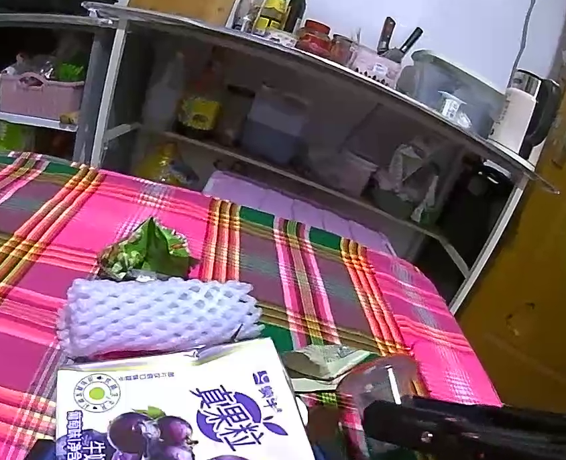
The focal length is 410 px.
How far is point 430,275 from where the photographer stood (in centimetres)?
132.2

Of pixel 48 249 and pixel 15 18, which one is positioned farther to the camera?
pixel 15 18

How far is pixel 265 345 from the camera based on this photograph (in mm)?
129

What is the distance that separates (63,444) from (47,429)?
0.066m

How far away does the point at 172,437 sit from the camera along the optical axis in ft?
0.317

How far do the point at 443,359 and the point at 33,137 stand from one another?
106.2 centimetres

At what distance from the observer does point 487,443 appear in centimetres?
11.1

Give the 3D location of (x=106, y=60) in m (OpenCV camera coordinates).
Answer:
(-0.367, -0.410, 0.832)

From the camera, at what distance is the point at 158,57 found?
1115 mm

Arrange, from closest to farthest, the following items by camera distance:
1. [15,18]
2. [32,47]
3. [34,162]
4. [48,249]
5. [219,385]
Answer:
[219,385] < [48,249] < [34,162] < [15,18] < [32,47]

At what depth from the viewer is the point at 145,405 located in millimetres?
103

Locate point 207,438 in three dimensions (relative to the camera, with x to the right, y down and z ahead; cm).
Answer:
(-1.9, 5.5, 9.8)

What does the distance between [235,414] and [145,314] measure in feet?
0.329

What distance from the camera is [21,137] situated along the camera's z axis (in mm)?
929

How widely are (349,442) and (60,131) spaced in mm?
1015

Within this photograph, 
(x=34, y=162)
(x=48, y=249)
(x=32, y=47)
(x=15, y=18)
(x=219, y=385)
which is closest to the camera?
(x=219, y=385)

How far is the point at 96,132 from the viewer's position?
895 mm

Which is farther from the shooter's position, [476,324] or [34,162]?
[476,324]

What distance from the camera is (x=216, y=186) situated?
3.494 feet

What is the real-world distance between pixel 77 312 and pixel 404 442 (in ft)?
0.530

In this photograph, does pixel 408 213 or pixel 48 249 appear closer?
pixel 48 249

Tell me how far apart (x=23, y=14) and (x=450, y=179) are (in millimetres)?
1321

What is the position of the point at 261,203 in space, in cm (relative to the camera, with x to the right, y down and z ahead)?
(-5.4, -6.8, 106.2)
